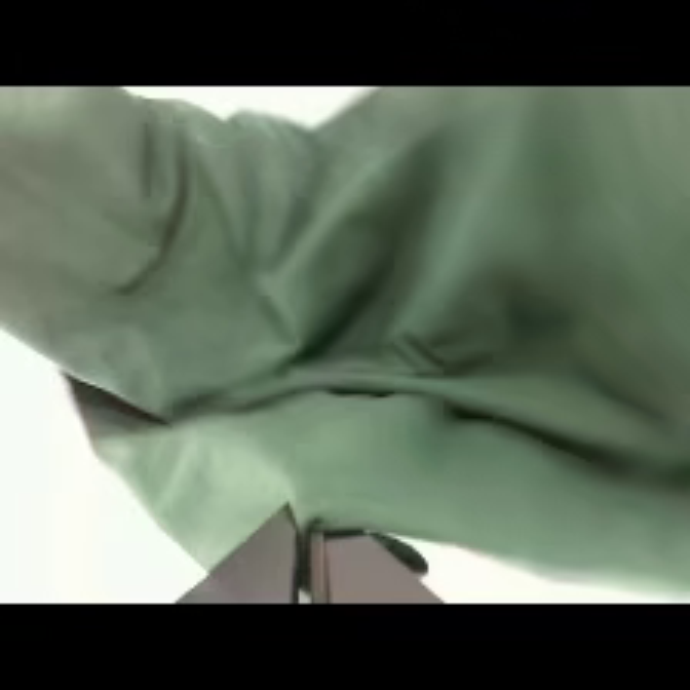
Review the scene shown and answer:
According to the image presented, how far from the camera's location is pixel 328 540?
0.165 metres

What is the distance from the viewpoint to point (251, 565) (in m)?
0.147

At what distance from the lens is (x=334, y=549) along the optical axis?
0.520ft

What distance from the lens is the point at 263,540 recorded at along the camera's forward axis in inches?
6.40

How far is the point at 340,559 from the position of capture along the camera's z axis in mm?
153
